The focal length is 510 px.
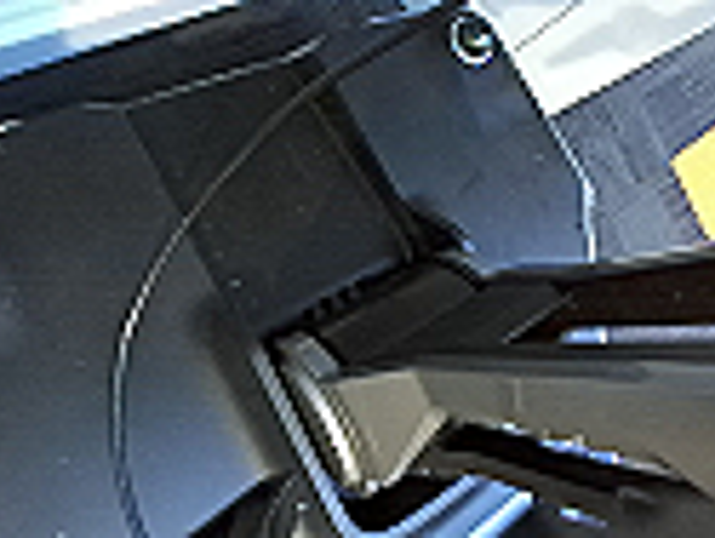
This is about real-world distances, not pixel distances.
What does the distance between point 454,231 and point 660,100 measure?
0.936 m

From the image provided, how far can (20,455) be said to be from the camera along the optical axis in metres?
0.343

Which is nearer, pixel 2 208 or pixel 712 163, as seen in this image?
pixel 2 208

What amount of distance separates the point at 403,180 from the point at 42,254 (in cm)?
31.7

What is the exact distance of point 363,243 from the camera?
1.656ft

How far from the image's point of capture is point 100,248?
39.6cm

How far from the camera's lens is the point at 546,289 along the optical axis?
30.0 centimetres

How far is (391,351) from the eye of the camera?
1.104ft

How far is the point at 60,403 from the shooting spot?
35.9 centimetres

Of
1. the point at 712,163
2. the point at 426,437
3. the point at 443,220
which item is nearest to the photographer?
the point at 426,437

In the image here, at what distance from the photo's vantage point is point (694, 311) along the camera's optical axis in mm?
230

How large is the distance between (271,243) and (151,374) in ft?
0.515

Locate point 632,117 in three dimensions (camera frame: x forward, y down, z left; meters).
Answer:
(1.094, -0.322, -0.585)

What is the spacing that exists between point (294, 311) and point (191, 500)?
171 mm

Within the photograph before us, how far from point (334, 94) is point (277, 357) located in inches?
11.02

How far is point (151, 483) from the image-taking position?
0.367 metres

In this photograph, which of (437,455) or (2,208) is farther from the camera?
(2,208)

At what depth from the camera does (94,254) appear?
15.49 inches

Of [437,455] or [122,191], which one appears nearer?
[437,455]

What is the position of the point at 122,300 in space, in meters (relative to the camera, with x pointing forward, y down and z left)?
(0.392, 0.024, 0.179)

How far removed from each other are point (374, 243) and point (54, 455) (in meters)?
0.316

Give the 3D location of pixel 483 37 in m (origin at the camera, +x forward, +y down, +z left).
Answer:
(0.573, -0.256, -0.139)

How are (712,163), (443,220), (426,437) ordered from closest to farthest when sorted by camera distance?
1. (426,437)
2. (443,220)
3. (712,163)
